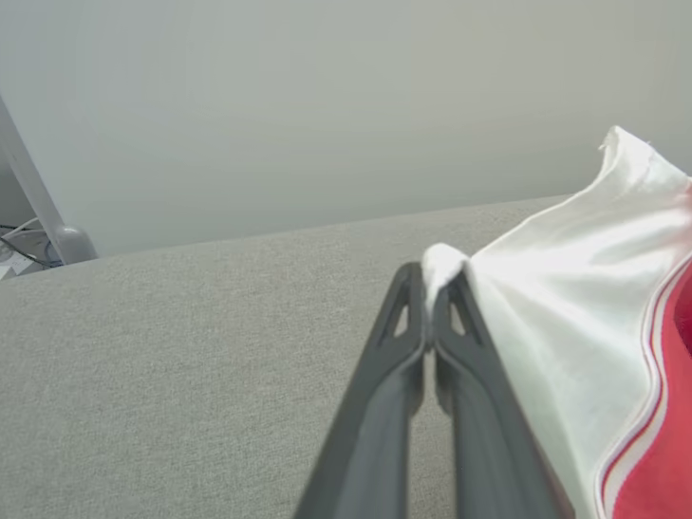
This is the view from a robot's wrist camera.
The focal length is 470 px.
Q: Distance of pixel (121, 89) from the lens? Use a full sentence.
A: The distance between the lens and pixel (121, 89) is 60.0cm.
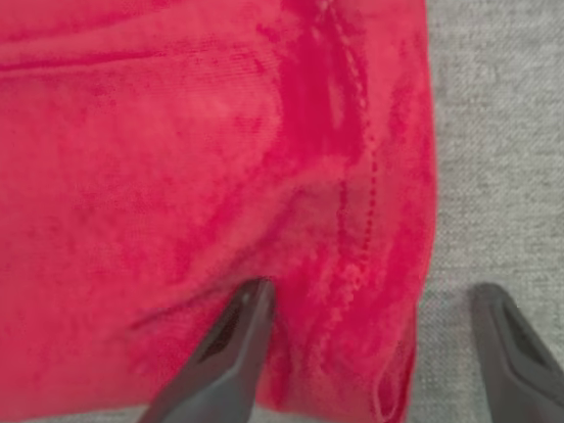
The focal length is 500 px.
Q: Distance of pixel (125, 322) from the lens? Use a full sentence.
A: The distance between the lens and pixel (125, 322) is 10.4cm.
